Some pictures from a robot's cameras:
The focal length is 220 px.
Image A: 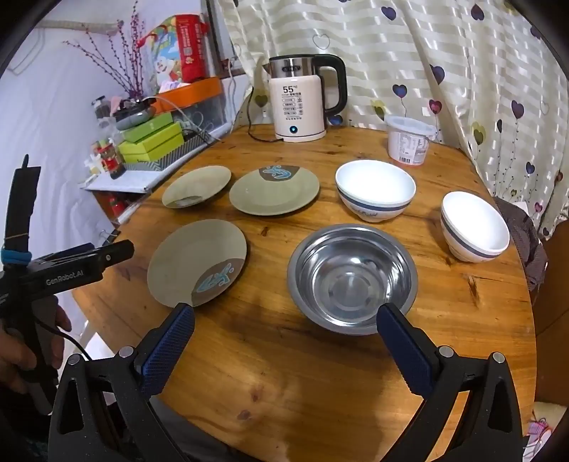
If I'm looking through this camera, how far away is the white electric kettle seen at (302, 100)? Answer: ~44.8 cm
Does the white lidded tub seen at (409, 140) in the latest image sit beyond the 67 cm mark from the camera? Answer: no
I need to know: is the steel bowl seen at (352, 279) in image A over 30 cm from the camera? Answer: no
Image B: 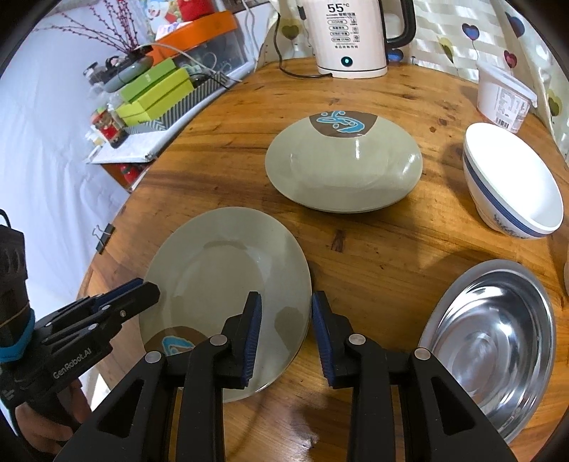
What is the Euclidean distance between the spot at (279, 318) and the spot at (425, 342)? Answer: ~8.2 cm
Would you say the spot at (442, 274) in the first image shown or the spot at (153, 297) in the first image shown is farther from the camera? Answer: the spot at (153, 297) in the first image shown
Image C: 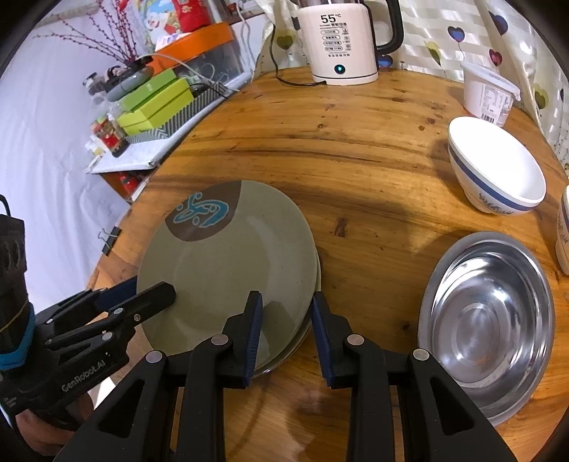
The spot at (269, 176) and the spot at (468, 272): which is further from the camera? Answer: the spot at (269, 176)
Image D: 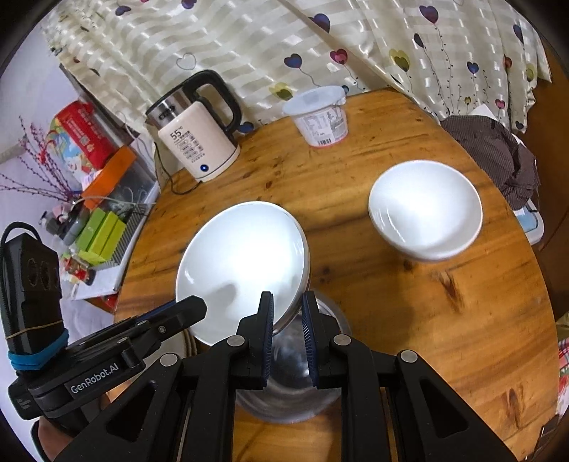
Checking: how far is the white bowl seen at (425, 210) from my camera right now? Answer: ~19.2 cm
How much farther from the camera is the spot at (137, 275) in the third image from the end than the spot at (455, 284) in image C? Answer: 8.9 cm
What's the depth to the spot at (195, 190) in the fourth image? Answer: ~50.5 cm
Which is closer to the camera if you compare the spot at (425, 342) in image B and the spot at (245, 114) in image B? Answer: the spot at (425, 342) in image B
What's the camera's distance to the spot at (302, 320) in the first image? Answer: ~21.3 cm
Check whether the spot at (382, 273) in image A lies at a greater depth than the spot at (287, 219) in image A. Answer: no
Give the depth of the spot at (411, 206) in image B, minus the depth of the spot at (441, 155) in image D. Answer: -8.8 cm
